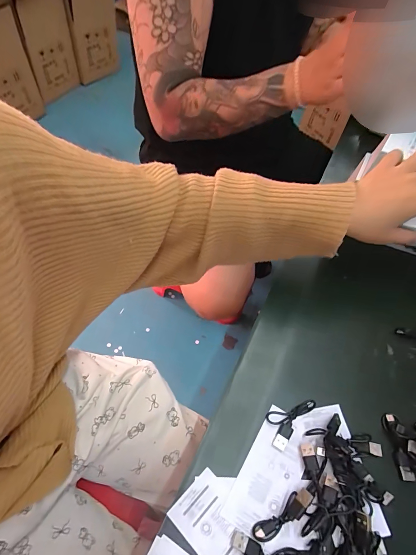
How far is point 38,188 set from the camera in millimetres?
217

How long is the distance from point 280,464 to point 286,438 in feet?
0.085

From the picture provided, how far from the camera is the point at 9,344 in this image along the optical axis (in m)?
0.228

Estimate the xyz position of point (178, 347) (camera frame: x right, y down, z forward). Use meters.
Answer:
(-0.117, 0.282, 1.128)

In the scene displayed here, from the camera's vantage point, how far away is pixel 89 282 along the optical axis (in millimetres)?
324

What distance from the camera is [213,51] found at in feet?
3.634

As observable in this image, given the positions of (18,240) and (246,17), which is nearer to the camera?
(18,240)

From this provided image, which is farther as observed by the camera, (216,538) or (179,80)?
(179,80)

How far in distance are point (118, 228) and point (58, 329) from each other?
0.138m

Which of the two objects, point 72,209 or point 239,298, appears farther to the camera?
point 239,298

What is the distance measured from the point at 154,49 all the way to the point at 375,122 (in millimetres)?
441

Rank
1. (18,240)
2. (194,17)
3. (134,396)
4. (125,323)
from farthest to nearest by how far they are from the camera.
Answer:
(125,323) → (194,17) → (134,396) → (18,240)

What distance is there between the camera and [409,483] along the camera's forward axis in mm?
285

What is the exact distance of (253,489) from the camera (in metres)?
0.270

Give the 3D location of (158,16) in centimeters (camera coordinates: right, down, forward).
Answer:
(-7.6, -38.6, 48.5)

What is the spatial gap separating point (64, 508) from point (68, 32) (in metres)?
2.439

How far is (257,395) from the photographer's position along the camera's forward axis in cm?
32.7

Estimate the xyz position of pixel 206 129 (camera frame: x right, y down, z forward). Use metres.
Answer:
(-0.005, -0.254, 0.547)

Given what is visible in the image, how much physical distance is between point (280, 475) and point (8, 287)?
0.985 feet

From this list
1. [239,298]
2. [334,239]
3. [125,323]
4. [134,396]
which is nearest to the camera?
[334,239]

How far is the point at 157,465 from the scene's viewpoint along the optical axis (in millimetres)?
390

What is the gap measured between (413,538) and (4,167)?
458 mm

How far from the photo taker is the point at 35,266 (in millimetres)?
255
